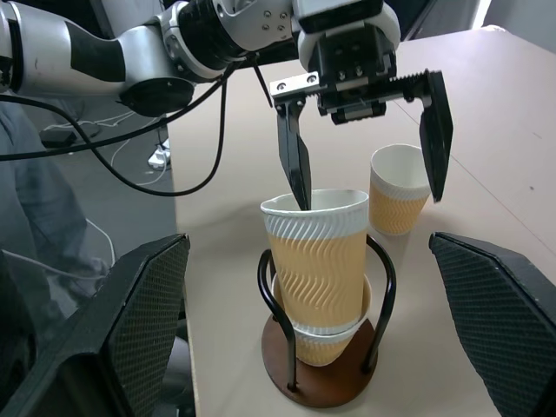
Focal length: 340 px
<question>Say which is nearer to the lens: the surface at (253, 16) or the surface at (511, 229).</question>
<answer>surface at (253, 16)</answer>
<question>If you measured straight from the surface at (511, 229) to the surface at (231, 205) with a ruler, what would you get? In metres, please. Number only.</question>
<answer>0.331</answer>
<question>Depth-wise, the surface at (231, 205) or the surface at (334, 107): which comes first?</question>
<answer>surface at (334, 107)</answer>
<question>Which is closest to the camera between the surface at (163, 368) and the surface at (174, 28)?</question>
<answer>surface at (163, 368)</answer>
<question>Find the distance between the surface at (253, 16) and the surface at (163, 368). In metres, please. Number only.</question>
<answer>0.259</answer>
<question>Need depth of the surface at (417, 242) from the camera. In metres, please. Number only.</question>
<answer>0.387</answer>
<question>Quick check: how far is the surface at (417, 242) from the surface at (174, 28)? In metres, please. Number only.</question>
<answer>0.326</answer>
